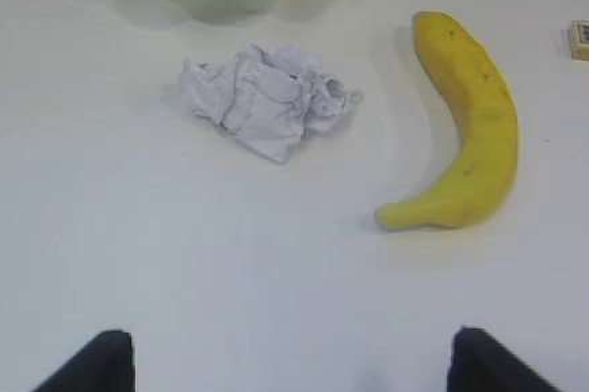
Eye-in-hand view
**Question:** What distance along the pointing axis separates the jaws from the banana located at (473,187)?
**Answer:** Approximately 0.264 meters.

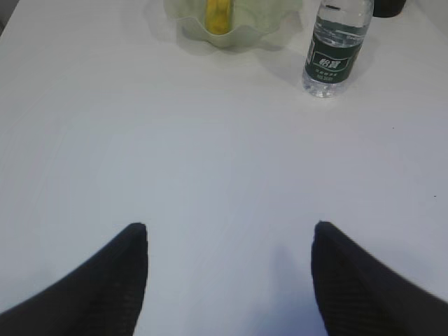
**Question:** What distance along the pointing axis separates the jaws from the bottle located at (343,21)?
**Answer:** Approximately 0.304 meters.

